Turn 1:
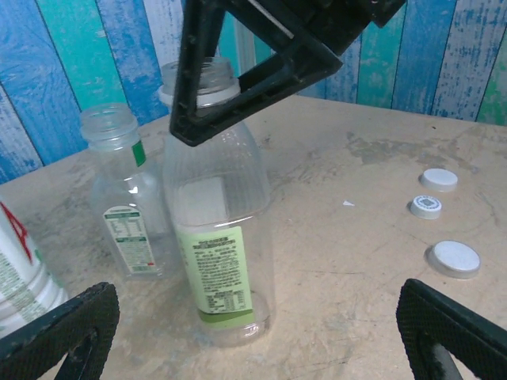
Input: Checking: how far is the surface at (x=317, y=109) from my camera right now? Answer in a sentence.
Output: The z-distance from the camera to the surface at (x=317, y=109) is 65.4 cm.
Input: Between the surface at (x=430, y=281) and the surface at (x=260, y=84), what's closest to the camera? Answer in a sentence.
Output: Between the surface at (x=260, y=84) and the surface at (x=430, y=281), the nearer to the camera turns out to be the surface at (x=260, y=84).
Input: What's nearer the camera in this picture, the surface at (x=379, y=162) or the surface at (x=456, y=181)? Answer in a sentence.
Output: From the camera's viewpoint, the closer of the surface at (x=379, y=162) and the surface at (x=456, y=181) is the surface at (x=456, y=181).
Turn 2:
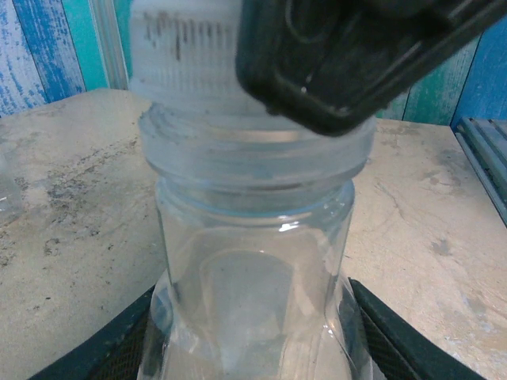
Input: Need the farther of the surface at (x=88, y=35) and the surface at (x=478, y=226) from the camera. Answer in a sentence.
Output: Checking the surface at (x=88, y=35) against the surface at (x=478, y=226), the farther from the camera turns out to be the surface at (x=88, y=35).
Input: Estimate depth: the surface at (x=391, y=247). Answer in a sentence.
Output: Along the camera's viewing axis, the surface at (x=391, y=247) is 24.6 cm out.
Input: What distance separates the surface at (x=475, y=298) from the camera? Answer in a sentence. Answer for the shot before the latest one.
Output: Along the camera's viewing axis, the surface at (x=475, y=298) is 25.4 cm out.
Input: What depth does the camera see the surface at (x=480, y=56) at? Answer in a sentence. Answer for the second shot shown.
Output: Measured from the camera, the surface at (x=480, y=56) is 49.0 cm away.
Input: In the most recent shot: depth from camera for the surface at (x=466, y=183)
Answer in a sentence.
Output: The camera is separated from the surface at (x=466, y=183) by 33.5 cm.
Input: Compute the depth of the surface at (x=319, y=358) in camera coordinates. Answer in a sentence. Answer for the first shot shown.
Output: The surface at (x=319, y=358) sits 22.4 cm from the camera.
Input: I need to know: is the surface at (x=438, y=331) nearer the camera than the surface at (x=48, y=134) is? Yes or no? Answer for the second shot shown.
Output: yes
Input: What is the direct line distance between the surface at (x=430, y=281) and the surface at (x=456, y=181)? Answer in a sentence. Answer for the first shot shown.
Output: The estimated distance from the surface at (x=456, y=181) to the surface at (x=430, y=281) is 17.2 cm.
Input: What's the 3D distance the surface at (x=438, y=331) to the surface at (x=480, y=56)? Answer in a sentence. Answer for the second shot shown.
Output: The segment joining the surface at (x=438, y=331) and the surface at (x=480, y=56) has a length of 49.7 cm.
